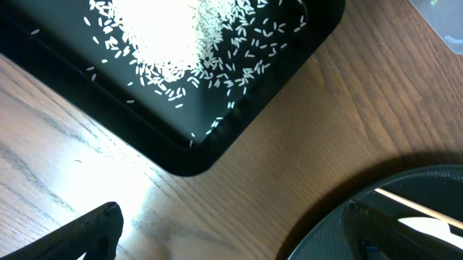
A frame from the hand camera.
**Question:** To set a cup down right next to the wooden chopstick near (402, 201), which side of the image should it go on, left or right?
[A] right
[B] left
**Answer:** A

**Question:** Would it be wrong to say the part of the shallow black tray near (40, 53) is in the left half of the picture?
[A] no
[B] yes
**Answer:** A

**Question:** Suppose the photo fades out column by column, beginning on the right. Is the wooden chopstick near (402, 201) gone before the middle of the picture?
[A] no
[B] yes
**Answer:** B

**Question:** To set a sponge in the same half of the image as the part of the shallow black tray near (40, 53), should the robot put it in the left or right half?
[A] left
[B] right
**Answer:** A

